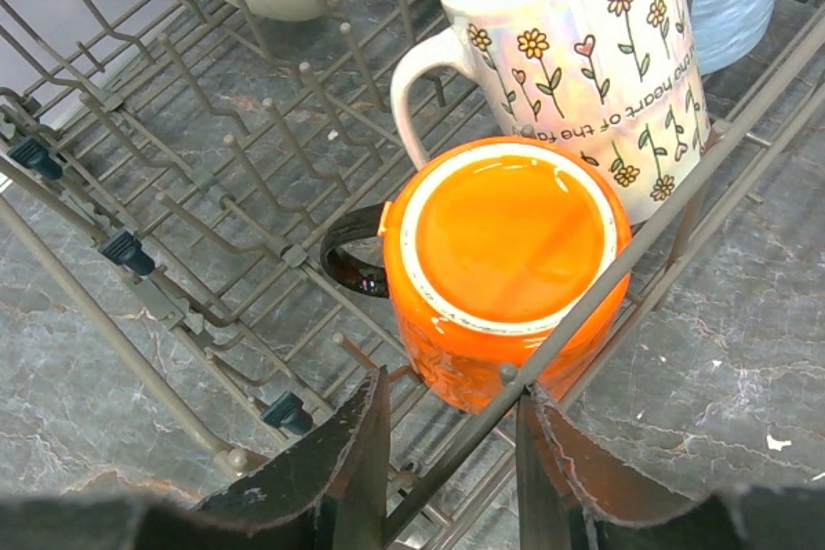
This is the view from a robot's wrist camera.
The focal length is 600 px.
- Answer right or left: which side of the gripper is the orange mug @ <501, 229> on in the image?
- Right
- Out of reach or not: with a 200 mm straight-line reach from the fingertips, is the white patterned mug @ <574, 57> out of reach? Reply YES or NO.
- NO
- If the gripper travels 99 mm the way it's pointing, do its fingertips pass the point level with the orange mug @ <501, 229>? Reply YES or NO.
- YES
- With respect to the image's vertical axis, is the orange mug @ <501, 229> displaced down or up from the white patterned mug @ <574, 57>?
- Down
